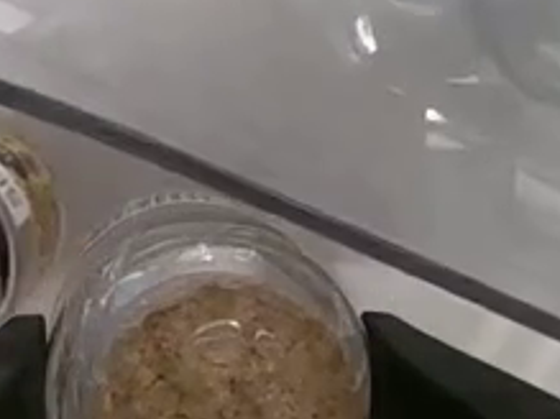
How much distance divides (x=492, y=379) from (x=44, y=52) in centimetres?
11.8

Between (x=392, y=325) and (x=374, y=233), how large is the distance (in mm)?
78

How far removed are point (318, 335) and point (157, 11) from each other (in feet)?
0.293

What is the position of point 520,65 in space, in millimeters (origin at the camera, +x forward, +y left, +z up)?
(174, -46, 28)

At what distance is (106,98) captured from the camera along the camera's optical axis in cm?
17.2

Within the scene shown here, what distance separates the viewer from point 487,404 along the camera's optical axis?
0.081m

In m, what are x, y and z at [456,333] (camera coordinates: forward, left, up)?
(0.187, -0.036, -0.026)

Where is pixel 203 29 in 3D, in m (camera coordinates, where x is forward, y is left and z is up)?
(0.170, 0.016, 0.037)

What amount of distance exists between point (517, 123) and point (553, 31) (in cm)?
1.9

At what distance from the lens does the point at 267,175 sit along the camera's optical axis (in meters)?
0.178

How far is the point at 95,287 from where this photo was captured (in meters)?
0.106

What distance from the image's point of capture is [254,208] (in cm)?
17.9

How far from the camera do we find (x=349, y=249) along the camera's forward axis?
18.2cm

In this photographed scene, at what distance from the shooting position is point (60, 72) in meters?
0.171

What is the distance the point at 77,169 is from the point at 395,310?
0.244 ft

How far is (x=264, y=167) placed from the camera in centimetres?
17.7

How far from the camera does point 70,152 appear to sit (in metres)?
0.175
